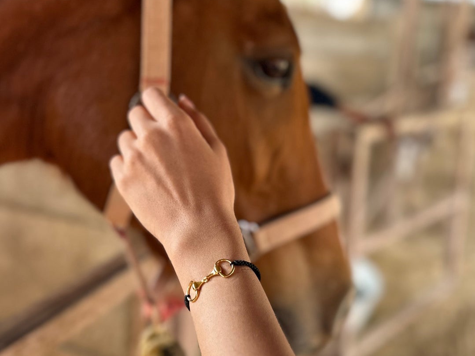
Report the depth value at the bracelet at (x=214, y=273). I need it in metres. 0.641 m.
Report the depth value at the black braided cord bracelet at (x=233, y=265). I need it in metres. 0.643 m.
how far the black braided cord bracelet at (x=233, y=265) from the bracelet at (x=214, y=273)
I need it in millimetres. 15 mm.
